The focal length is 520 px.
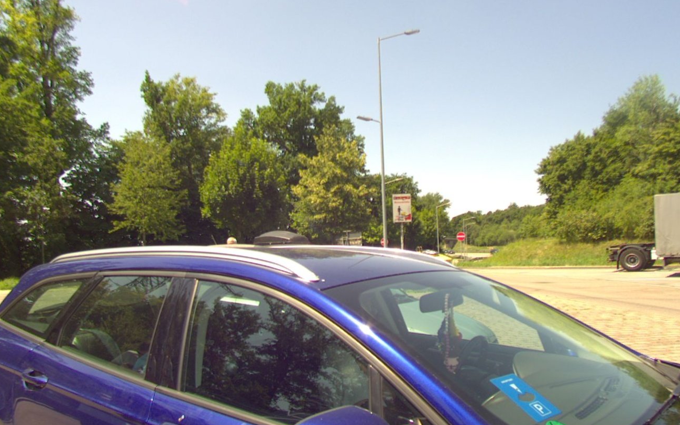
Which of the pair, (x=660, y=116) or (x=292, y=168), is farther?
(x=292, y=168)

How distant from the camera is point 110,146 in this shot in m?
42.7

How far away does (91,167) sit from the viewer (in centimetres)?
3760

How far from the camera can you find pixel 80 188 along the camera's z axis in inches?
1458

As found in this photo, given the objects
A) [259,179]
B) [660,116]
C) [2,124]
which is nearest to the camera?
[2,124]

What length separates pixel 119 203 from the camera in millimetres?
31699

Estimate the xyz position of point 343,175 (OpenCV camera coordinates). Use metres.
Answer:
(0.11, -1.62, 24.30)

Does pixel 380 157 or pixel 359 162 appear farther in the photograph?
pixel 380 157

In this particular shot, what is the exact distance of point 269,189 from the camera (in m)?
35.4

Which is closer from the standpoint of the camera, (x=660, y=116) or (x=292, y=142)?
(x=660, y=116)

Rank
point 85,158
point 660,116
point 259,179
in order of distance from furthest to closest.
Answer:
point 660,116, point 85,158, point 259,179

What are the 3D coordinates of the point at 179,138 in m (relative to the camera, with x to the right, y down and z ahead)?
(-14.73, -6.62, 47.43)

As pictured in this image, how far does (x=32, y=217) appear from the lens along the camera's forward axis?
28164mm

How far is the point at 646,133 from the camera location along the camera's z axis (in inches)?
1789

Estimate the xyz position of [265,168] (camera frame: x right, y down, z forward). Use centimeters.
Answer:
(-508, -289, 3534)

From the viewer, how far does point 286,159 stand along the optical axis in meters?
69.1

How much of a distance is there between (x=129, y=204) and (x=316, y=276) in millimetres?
32824

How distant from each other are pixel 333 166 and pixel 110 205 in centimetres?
2092

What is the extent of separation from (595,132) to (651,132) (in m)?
6.89

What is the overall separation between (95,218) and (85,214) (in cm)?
190

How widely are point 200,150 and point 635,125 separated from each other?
41.6 meters

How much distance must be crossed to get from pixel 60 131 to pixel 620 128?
154 feet

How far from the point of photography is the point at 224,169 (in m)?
34.9
